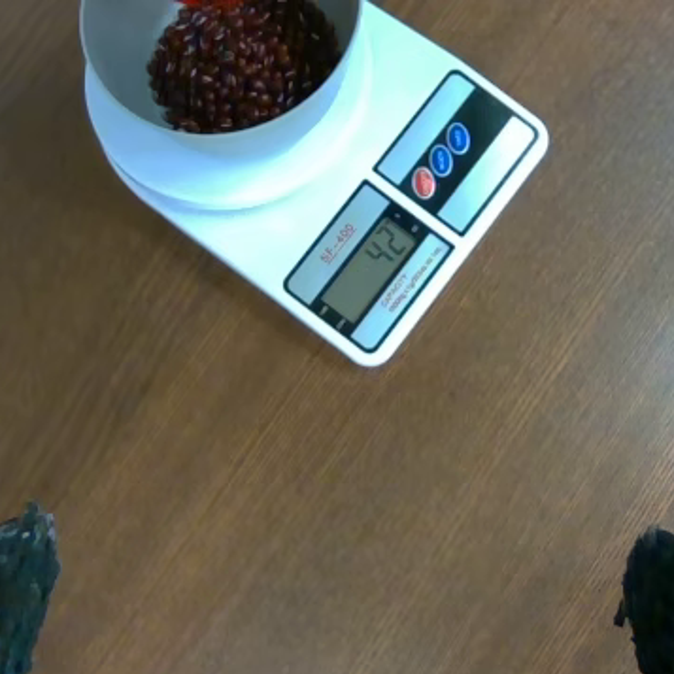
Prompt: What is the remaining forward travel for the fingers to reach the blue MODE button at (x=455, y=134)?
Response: Moving straight along its axis, the tool tip reaches the level of the blue MODE button at (x=455, y=134) after 9.8in.

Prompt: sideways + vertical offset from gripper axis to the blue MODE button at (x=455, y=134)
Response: The sideways and vertical offset from the gripper's axis to the blue MODE button at (x=455, y=134) is 2.1in to the right and 1.2in up.

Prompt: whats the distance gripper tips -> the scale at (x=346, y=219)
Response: Measured from the fingertips, the scale at (x=346, y=219) is 8.9in away.

